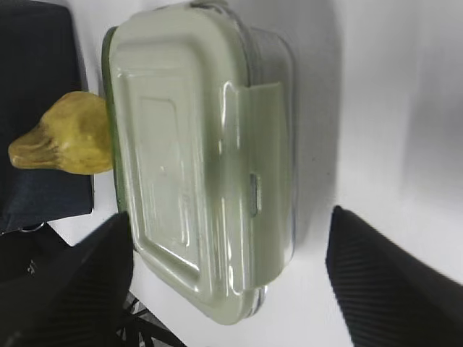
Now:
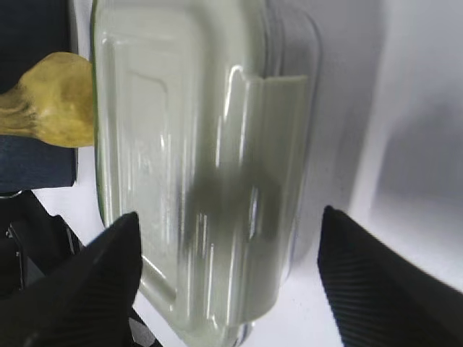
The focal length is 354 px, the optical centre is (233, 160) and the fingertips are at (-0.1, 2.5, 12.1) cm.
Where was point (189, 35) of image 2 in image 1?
[188, 61]
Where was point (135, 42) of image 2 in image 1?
[144, 73]
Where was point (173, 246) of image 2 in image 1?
[193, 234]
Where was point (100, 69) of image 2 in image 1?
[117, 99]
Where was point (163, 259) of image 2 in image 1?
[184, 248]
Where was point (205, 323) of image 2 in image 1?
[226, 292]
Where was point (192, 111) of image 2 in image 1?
[196, 120]
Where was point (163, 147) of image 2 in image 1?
[176, 153]
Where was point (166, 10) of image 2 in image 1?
[167, 45]
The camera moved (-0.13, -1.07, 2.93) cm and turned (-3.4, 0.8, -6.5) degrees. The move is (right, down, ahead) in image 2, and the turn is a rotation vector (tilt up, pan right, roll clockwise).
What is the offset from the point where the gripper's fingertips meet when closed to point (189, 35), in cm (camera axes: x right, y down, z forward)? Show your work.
In image 1: (188, 61)
Lens distortion: small
Corrected for the turn = (188, 61) rotated by (3.4, -0.8, 6.5) degrees = (195, 33)
Disparity in x = 195 - 189 = 6 px, too small to triangulate
Depth by eye ~ 10.2 cm
Right of the camera = (x - centre x) * depth / focal length = (189 - 233) * 10.2 / 354 = -1.3 cm
Down from the camera = (y - centre y) * depth / focal length = (35 - 160) * 10.2 / 354 = -3.6 cm
From the fingertips = (right, down, depth) - fingertips = (-1.3, -3.6, 10.2) - (-0.1, 2.5, 12.1) = (-1.2, -6.1, -1.9) cm
Would closing now pinch that exact spot? no
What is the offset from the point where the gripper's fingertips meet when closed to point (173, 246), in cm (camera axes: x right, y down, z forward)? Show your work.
In image 1: (193, 234)
Lens distortion: small
Corrected for the turn = (193, 234) rotated by (3.4, -0.8, 6.5) degrees = (182, 207)
Disparity in y = 207 - 246 = -39 px
Pixels from centre = 207 - 160 = 47 px
Depth = (focal length * move down - pixels from centre * move ahead) / disparity = (354 * (-1.07) - 47 * 2.93) / (-39) = (-378.78 - 137.71) / (-39) = -516.49 / (-39) = 13.2 cm
Right of the camera = (x - centre x) * depth / focal length = (173 - 233) * 13.2 / 354 = -2.2 cm
Down from the camera = (y - centre y) * depth / focal length = (246 - 160) * 13.2 / 354 = 3.2 cm
From the fingertips = (right, down, depth) - fingertips = (-2.2, 3.2, 13.2) - (-0.1, 2.5, 12.1) = (-2.1, 0.7, 1.1) cm
Would closing now pinch that exact spot? maybe
